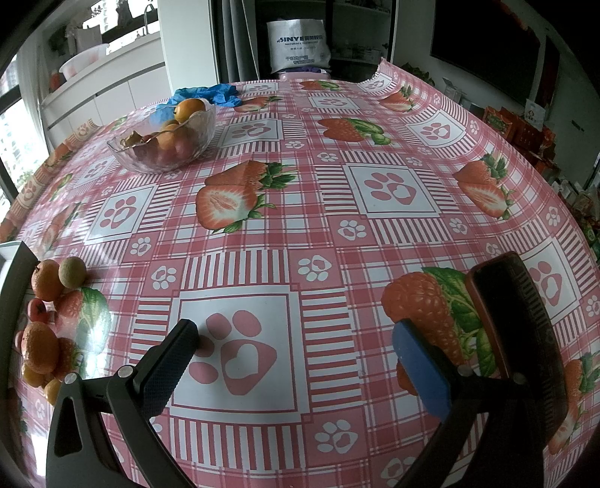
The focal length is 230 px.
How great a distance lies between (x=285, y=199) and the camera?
17.3cm

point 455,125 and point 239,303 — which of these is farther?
point 455,125

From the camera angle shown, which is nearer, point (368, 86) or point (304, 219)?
point (304, 219)

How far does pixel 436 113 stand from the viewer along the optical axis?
25.2 centimetres

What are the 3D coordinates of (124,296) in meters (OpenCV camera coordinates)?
(-0.115, 0.027, 0.125)

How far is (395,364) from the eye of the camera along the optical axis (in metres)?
0.103

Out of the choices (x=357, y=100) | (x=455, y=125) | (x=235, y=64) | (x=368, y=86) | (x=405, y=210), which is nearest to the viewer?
(x=405, y=210)

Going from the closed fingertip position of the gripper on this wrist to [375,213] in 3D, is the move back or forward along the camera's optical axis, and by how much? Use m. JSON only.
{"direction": "forward", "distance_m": 0.036}

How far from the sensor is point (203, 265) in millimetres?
139

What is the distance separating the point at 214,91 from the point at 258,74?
2.699 ft

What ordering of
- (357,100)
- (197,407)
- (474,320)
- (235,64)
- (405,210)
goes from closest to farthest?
(197,407) → (474,320) → (405,210) → (357,100) → (235,64)

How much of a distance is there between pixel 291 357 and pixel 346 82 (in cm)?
57.8

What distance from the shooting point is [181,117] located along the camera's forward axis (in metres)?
0.203

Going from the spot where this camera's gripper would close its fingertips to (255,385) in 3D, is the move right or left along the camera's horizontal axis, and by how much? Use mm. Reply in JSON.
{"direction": "left", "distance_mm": 20}

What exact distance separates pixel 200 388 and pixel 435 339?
0.426ft

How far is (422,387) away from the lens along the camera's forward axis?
0.235 ft

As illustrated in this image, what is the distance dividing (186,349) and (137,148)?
18.4cm

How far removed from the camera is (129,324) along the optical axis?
113 millimetres

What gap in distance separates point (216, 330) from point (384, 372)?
0.091 metres

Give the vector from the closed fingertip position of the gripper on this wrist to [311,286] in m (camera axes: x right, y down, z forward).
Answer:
(0.008, -0.020, 0.001)

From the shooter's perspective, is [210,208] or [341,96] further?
[341,96]

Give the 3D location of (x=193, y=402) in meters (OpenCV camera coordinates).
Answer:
(-0.051, 0.073, 0.091)

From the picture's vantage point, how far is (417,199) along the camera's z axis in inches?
6.94

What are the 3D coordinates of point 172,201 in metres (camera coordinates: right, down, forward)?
(-0.106, -0.048, 0.178)

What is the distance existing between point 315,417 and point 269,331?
5.0 cm

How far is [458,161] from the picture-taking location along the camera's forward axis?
0.212 m

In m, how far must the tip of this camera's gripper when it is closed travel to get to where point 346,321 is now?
0.029
